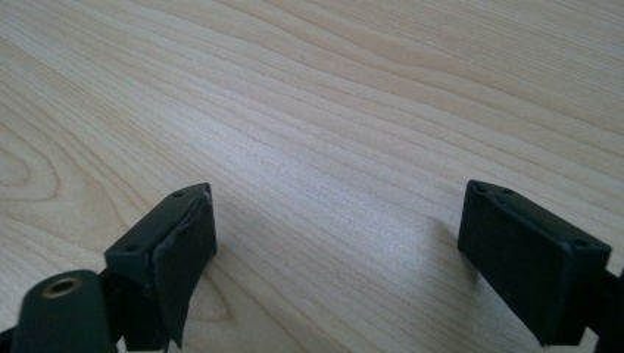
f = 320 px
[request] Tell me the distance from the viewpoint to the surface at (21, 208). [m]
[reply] About 0.115 m from the camera.
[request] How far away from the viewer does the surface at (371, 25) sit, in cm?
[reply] Its depth is about 16.0 cm.
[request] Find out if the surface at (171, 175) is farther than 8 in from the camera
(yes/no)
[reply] No.
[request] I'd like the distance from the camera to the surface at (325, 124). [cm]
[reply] The depth is 13.0 cm.
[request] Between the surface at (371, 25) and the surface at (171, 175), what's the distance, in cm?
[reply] Roughly 11.9 cm in a straight line.
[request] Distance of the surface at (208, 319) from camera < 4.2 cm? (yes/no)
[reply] No.
